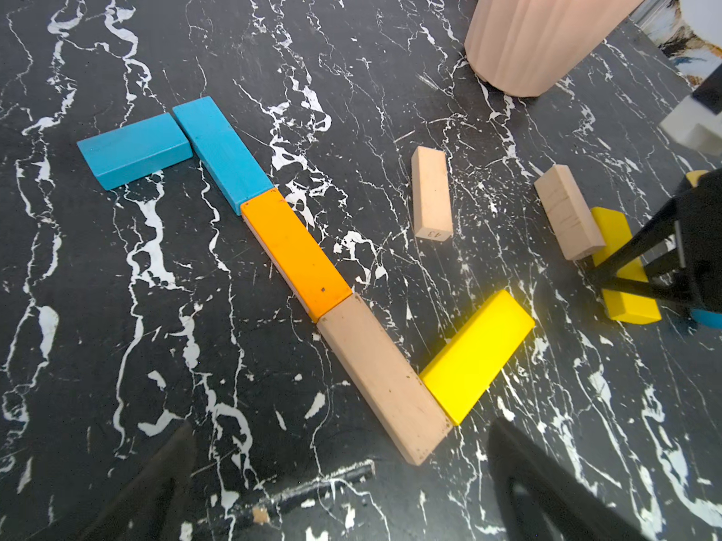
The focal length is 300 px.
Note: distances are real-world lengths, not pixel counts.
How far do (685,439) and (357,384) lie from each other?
235mm

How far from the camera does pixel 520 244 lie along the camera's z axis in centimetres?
25.8

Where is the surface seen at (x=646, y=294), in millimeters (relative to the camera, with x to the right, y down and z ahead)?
(195, 15, 222)

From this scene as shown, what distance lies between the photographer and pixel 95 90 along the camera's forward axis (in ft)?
0.699

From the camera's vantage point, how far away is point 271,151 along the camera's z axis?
0.761 feet

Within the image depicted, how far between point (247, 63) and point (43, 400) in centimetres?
26.9

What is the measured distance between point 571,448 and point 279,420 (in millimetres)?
183

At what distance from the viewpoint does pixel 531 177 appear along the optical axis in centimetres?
29.4

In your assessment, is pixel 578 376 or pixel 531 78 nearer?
pixel 578 376

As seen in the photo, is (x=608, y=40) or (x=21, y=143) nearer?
(x=21, y=143)

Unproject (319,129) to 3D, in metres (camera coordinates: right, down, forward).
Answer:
(-0.036, -0.112, 0.253)

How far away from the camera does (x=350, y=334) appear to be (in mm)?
179

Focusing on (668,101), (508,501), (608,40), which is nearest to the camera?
(508,501)

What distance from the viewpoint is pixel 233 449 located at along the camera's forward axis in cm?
15.5

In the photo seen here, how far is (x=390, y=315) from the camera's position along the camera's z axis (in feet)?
0.673

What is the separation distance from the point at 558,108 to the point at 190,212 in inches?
15.44

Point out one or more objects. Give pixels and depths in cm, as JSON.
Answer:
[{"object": "teal head plank", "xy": [134, 149], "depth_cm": 18.8}, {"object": "yellow body plank", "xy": [475, 356], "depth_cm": 19.1}]

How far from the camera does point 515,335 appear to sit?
0.671ft
